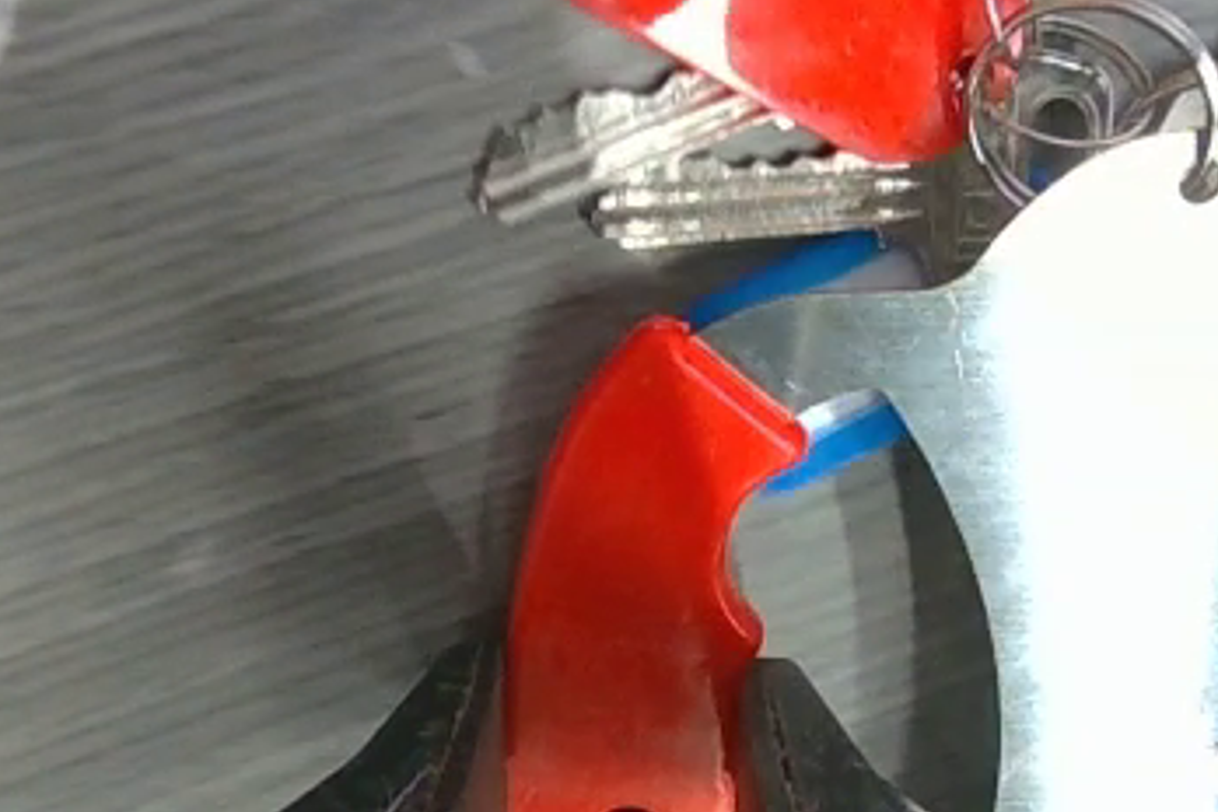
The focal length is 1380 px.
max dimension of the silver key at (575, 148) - 2.5 cm
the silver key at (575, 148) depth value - 12.4 cm
